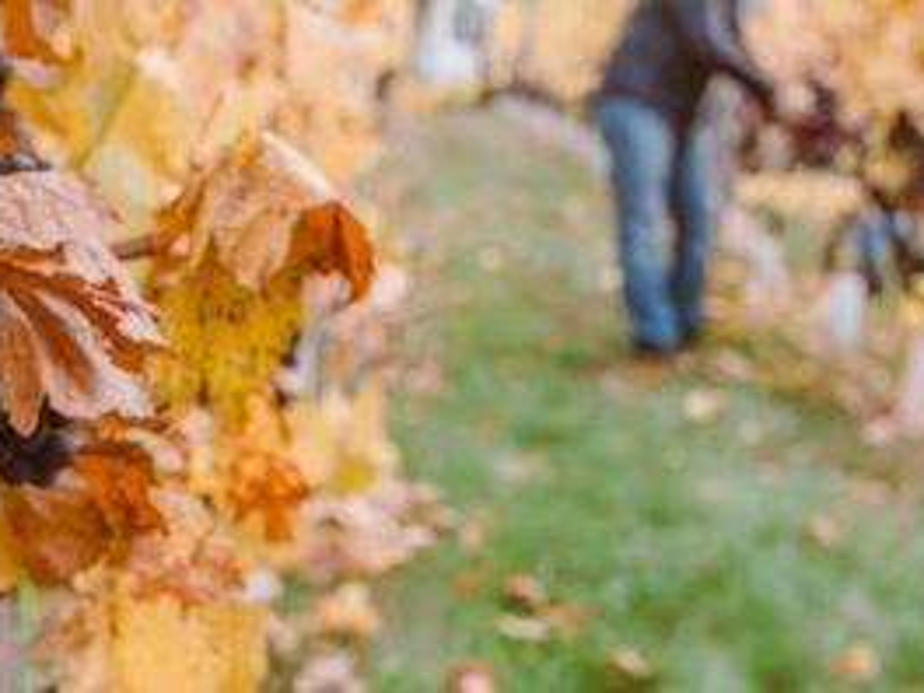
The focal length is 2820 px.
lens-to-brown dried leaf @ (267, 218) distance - 77.8 centimetres
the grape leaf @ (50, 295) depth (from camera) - 67.1 centimetres
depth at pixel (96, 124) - 83.8 centimetres
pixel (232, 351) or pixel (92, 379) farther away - pixel (232, 351)
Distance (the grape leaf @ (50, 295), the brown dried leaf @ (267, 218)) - 12.2 centimetres
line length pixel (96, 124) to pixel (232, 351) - 7.9 centimetres
